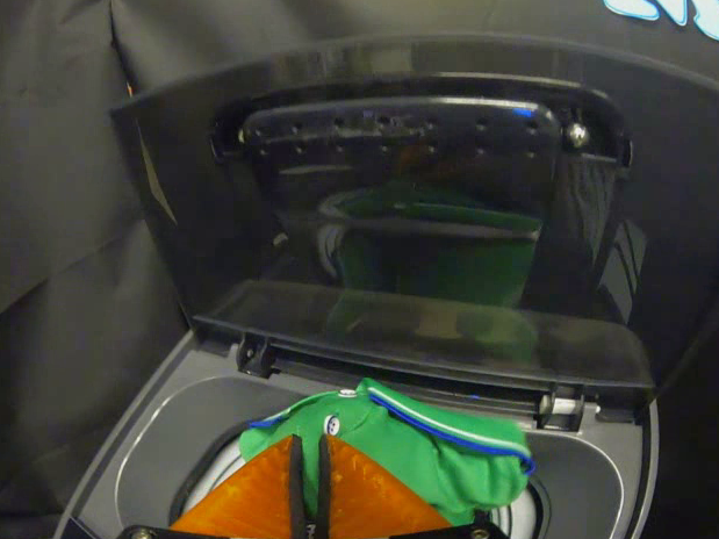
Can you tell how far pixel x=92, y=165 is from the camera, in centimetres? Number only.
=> 47.5
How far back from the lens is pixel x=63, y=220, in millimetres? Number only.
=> 441
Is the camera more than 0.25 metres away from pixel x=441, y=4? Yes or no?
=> yes
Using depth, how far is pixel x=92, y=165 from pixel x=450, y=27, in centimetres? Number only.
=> 64.8
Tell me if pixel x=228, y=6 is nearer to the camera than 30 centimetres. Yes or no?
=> no
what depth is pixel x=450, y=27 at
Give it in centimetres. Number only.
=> 47.5
